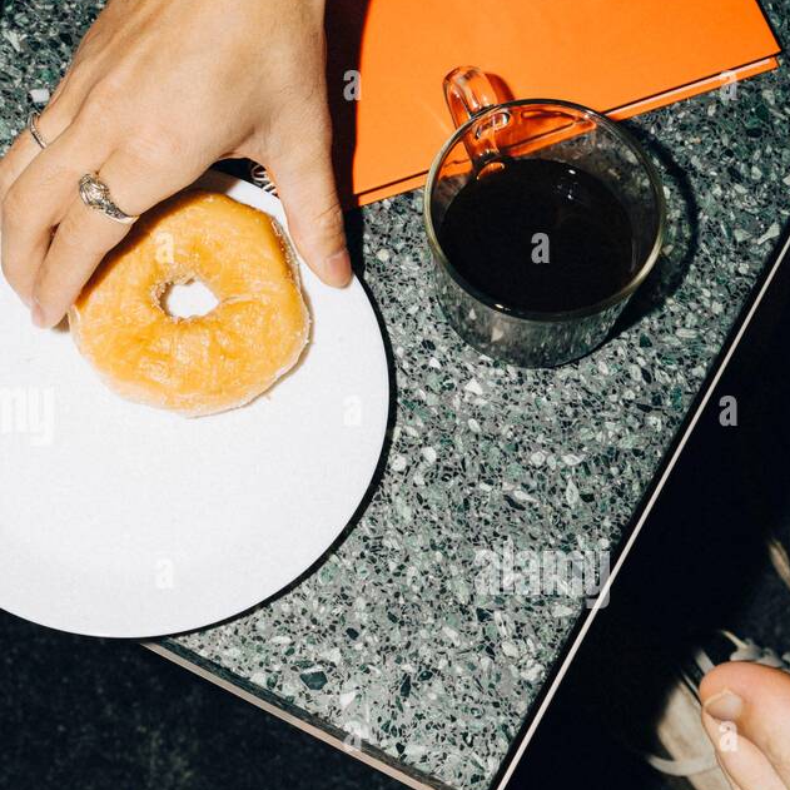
Prompt: Let me know whether the glazed donut at (204,338) exceeds 4 cm in width.
Response: yes

Prompt: What's the camera depth reading for the black coffee in glass mug at (540,235)? Answer in a sentence.
Response: The depth of the black coffee in glass mug at (540,235) is 63.1 cm.

Prompt: Quick one: depth of the glass mug at (538,223)? Answer in a sentence.
Response: The glass mug at (538,223) sits 63.3 cm from the camera.

Prompt: How far from the camera would you say the orange notebook at (516,23) is? Answer in a sentence.
Response: The orange notebook at (516,23) sits 67.9 cm from the camera.

Prompt: will need to grip the glass mug at (538,223), how wide is it
Answer in a sentence.
Response: The breadth of the glass mug at (538,223) is about 11.9 cm.

Prompt: The black coffee in glass mug at (540,235) less wide than 12 cm?
Response: yes

